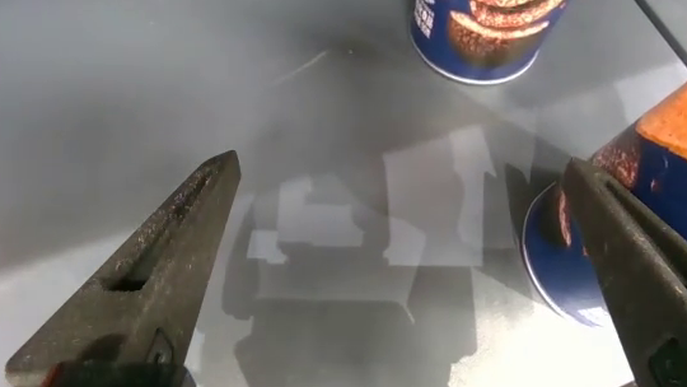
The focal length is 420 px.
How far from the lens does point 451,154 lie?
7.29 inches

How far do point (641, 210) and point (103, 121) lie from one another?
202 millimetres

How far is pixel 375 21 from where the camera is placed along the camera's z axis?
21.2 cm

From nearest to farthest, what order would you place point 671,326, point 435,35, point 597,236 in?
point 671,326, point 597,236, point 435,35

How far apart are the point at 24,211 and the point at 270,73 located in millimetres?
116

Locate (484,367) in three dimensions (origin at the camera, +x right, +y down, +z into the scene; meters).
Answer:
(0.053, 0.065, 0.152)

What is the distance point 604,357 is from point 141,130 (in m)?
0.212

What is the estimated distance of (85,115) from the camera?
188 mm

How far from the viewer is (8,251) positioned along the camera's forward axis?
16.5 cm

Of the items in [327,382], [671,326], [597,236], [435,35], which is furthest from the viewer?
[435,35]

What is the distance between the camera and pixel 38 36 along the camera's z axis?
20.3 centimetres

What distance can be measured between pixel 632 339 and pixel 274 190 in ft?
0.436

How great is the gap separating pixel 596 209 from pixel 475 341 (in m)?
0.075

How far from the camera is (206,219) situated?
10.7cm

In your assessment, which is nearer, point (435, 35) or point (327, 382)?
point (327, 382)

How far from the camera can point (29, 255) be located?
0.540ft

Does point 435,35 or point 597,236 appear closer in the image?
point 597,236

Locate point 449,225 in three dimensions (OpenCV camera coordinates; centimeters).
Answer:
(4.5, 1.4, 17.3)

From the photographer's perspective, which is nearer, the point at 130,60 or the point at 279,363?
the point at 279,363

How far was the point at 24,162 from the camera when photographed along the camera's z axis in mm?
179

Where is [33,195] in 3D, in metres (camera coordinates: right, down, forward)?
(-0.125, 0.001, 0.174)

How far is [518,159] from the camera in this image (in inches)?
7.31

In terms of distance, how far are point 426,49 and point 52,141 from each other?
0.171 meters
